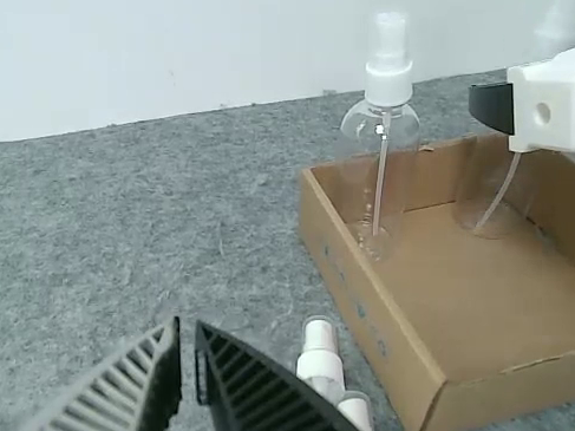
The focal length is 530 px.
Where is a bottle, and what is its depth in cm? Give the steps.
Pixel: (379, 125)
Edge pixels: (345, 141), (418, 132)
Size in the image = √((418 - 345)² + (141 - 132)²) = 74 px
Physical size ≈ 4.7 cm
Distance from the camera = focal length · physical size / size in the image = 530 · 4.7 / 74 = 33.7 cm
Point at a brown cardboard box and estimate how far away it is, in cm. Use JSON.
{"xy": [477, 332], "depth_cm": 35.7}
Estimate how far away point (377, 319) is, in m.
0.310
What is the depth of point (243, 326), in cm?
38.1
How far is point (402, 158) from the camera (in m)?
0.357
